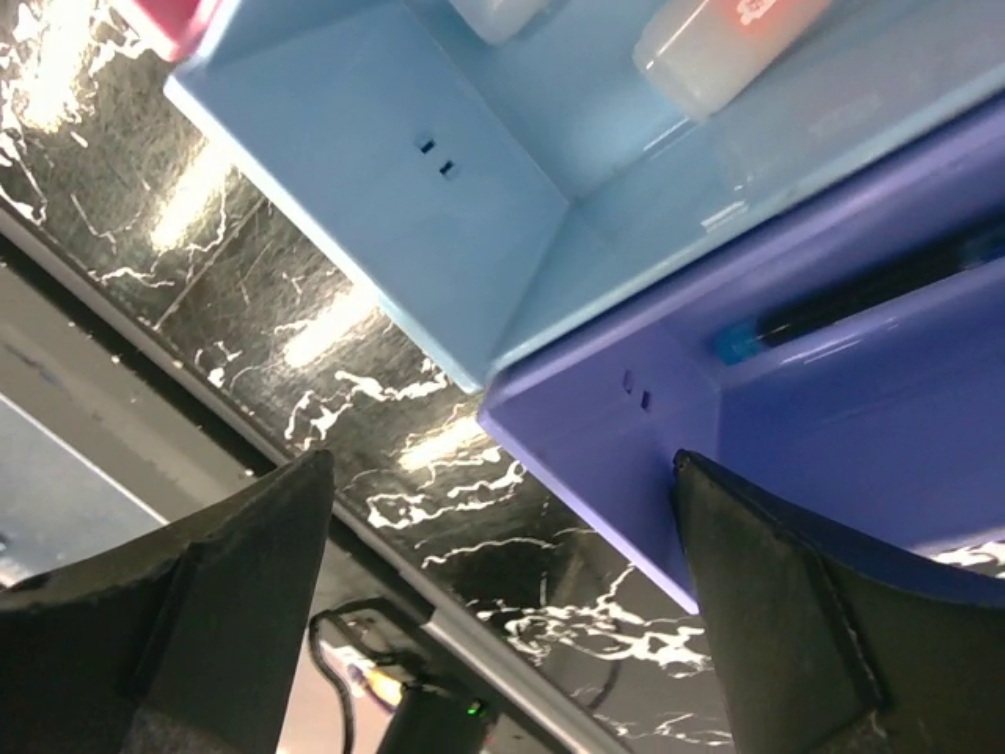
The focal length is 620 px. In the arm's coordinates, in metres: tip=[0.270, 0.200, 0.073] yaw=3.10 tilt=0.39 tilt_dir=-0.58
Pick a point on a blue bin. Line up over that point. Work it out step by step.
Blue bin: at (514, 187)
Where the gripper would land: (572, 318)
Error right in the picture ≈ -0.013 m
Error up in the picture ≈ 0.049 m
Picture right, in the arm's axes = (cos(yaw), sin(yaw)) = (cos(3.10), sin(3.10)) = (-0.999, 0.042)
Picture up, in the arm's axes = (-sin(yaw), cos(yaw)) = (-0.042, -0.999)
Move = error right * picture right + error up * picture up = -0.013 * (-0.999, 0.042) + 0.049 * (-0.042, -0.999) = (0.011, -0.049) m
Target = tip + move = (0.270, 0.200) + (0.011, -0.049) = (0.281, 0.151) m
Distance to move = sqrt(0.011^2 + (-0.049)^2) = 0.050 m
Lined up before the move (within 0.02 m)? 0.050 >= 0.02, so no
